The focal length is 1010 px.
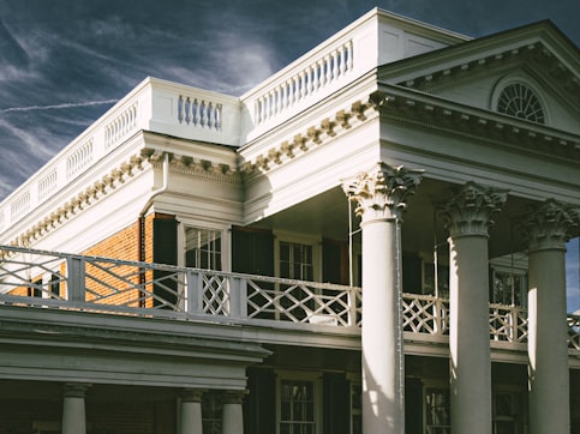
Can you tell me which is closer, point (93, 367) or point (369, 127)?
point (93, 367)

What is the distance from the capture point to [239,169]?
2160 cm

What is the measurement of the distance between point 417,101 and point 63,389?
8.19 meters

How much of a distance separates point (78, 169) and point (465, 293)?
33.6 feet

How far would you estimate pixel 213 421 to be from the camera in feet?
67.6

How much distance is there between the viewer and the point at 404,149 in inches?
742

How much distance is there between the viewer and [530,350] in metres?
20.9

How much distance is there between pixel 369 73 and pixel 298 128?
227 centimetres

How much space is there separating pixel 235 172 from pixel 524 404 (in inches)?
396

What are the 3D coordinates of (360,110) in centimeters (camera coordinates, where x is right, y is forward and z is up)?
(127, 1853, 193)

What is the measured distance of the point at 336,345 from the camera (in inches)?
748

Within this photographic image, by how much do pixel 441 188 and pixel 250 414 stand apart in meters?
5.87

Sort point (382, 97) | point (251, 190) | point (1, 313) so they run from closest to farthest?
1. point (1, 313)
2. point (382, 97)
3. point (251, 190)

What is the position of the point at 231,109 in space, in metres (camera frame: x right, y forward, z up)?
(-1.30, 22.14, 2.36)

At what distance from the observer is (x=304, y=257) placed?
23064 mm

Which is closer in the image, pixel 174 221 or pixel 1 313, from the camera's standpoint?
pixel 1 313

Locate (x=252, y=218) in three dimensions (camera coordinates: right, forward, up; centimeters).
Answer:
(-80, 2164, -4)

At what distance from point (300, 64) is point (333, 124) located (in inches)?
76.6

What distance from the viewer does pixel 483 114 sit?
19.6 metres

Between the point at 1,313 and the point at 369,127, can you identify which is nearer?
the point at 1,313

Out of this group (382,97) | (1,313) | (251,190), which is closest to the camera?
(1,313)

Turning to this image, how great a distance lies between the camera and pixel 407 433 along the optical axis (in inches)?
881

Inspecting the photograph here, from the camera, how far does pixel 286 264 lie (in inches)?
899
